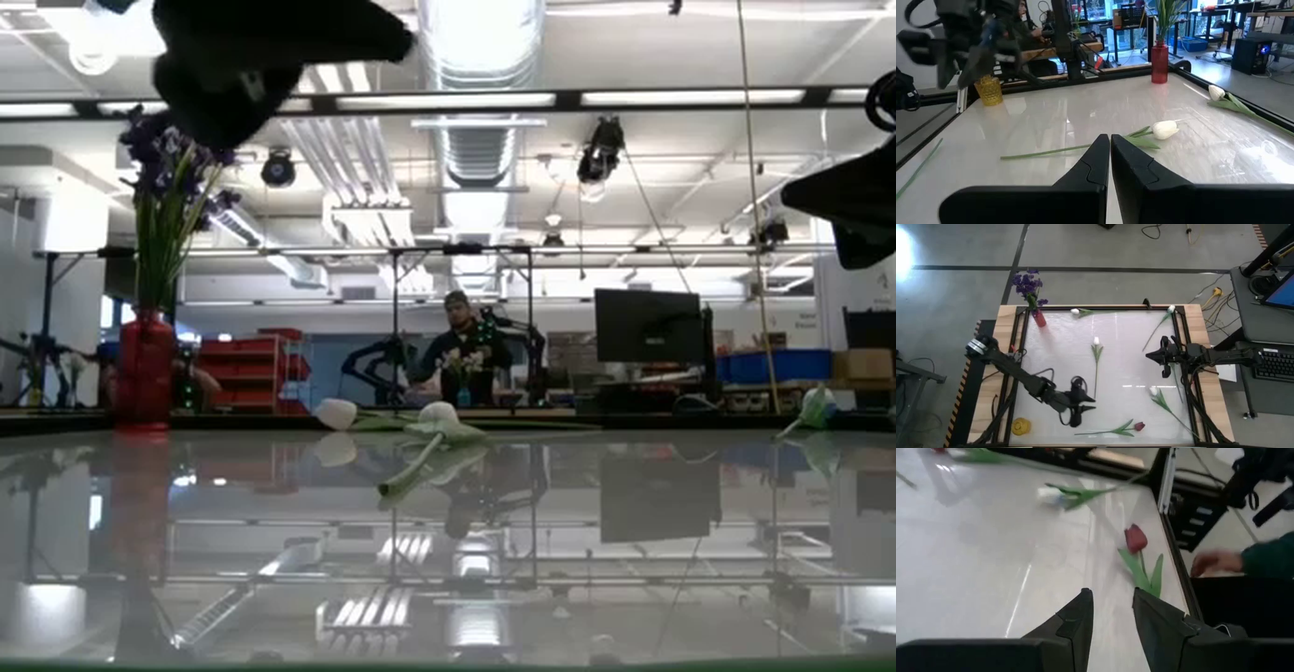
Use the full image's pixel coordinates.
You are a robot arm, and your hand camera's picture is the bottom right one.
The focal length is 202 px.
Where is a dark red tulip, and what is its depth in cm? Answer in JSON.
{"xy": [1135, 540], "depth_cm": 33.3}
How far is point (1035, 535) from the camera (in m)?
0.327
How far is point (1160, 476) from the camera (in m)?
0.505
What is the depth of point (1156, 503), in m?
0.502
